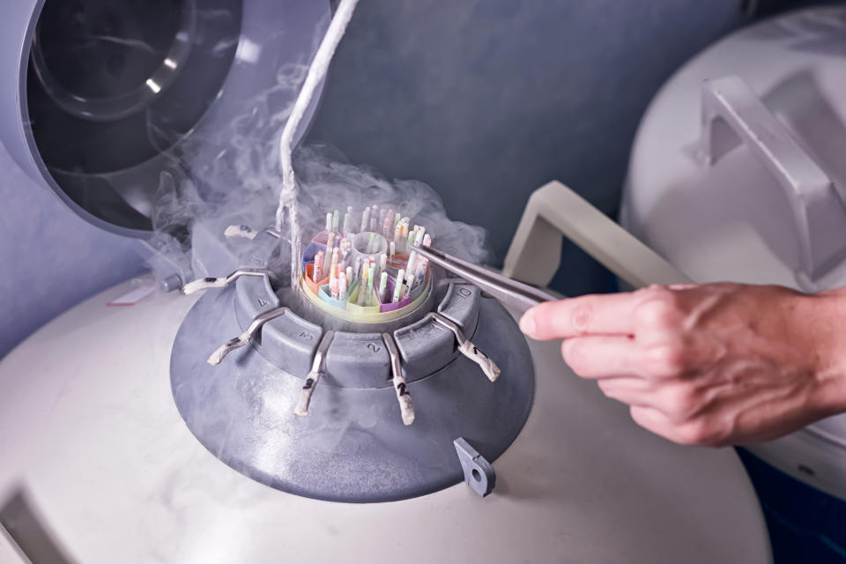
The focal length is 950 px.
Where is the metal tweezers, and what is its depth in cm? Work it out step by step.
Position in the image: (490, 280)
Edge pixels: (414, 248), (557, 300)
Apparent span = √((557 − 414)² + (300 − 248)²) = 152 px
Physical span ≈ 9.2 cm
Distance from the camera = focal length × physical span ÷ apparent span = 950 × 9.2 ÷ 152 = 57.5 cm
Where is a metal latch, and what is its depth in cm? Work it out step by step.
Position in the image: (475, 468)
Edge pixels: (457, 438), (489, 493)
Apparent span = √((489 − 457)² + (493 − 438)²) = 64 px
Physical span ≈ 3.7 cm
Distance from the camera = focal length × physical span ÷ apparent span = 950 × 3.7 ÷ 64 = 54.9 cm
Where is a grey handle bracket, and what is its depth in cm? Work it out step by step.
Position in the image: (585, 233)
Edge pixels: (518, 226), (689, 279)
Apparent span = √((689 − 518)² + (279 − 226)²) = 179 px
Physical span ≈ 14.7 cm
Distance from the camera = focal length × physical span ÷ apparent span = 950 × 14.7 ÷ 179 = 78.0 cm
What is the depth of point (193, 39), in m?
0.667
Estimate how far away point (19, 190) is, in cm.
66.9
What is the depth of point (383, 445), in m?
0.554
